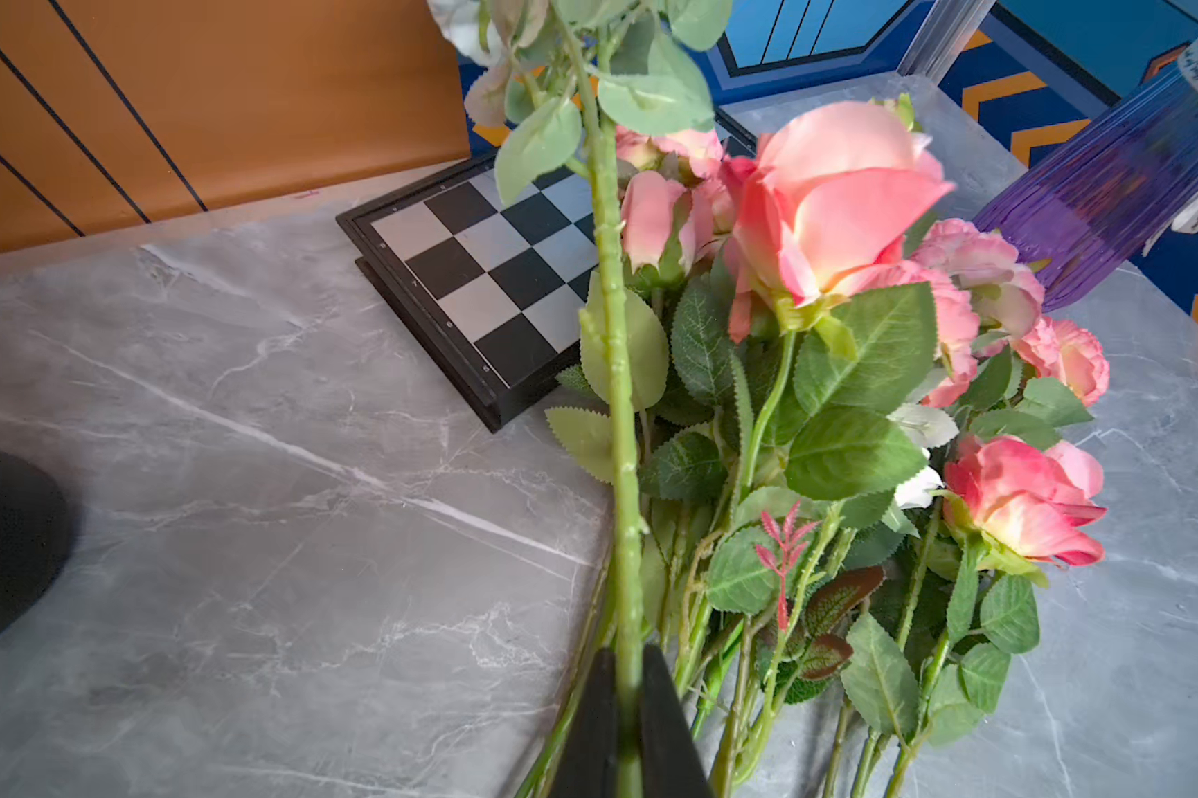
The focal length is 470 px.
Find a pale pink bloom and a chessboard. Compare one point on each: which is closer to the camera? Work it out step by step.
Pale pink bloom: at (1025, 491), depth ≈ 24.5 cm
Chessboard: at (480, 269), depth ≈ 29.3 cm
Comparison: 24.5 < 29.3
Answer: pale pink bloom
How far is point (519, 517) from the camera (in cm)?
26.9
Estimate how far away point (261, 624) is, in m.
0.227
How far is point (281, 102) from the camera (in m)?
0.319
